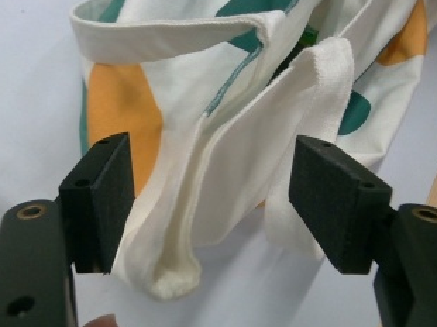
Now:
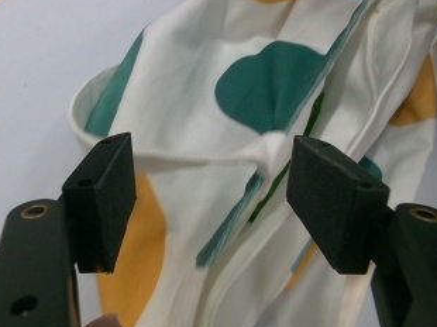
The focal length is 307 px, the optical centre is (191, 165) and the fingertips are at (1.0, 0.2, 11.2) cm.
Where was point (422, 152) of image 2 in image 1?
[409, 85]
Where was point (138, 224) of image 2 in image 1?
[136, 114]
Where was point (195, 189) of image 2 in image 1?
[192, 94]
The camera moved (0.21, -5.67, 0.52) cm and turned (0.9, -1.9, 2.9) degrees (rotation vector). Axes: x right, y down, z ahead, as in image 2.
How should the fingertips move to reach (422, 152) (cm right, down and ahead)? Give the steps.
Same point in image 1: (409, 85)
Lens distortion: small
Corrected for the turn = (409, 85) rotated by (-0.9, 1.9, -2.9) degrees = (419, 77)
Shift in y = 77 - 152 = -75 px
Pixels from centre = 77 - 165 = -88 px
Depth = (focal length * move down - pixels from centre * move ahead) / shift = (307 * (-5.67) - (-88) * 0.52) / (-75) = (-1740.69 - (-45.76)) / (-75) = -1694.93 / (-75) = 22.6 cm
Right of the camera: about 17.2 cm
Down from the camera: about -0.9 cm
Offset = (right, down, depth) - fingertips = (17.2, -0.9, 22.6) - (1.0, 0.2, 11.2) = (16.2, -1.1, 11.4) cm
Between the fingers? no
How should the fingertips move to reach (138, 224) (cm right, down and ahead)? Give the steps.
Same point in image 1: (136, 114)
Lens distortion: small
Corrected for the turn = (136, 114) rotated by (-0.9, 1.9, -2.9) degrees = (144, 122)
Shift in y = 122 - 224 = -102 px
Pixels from centre = 122 - 165 = -43 px
Depth = (focal length * move down - pixels from centre * move ahead) / shift = (307 * (-5.67) - (-43) * 0.52) / (-102) = (-1740.69 - (-22.36)) / (-102) = -1718.33 / (-102) = 16.8 cm
Right of the camera = (x - centre x) * depth / focal length = (138 - 191) * 16.8 / 307 = -2.9 cm
Down from the camera = (y - centre y) * depth / focal length = (224 - 165) * 16.8 / 307 = 3.2 cm
Offset = (right, down, depth) - fingertips = (-2.9, 3.2, 16.8) - (1.0, 0.2, 11.2) = (-3.9, 3.0, 5.6) cm
Between the fingers? no
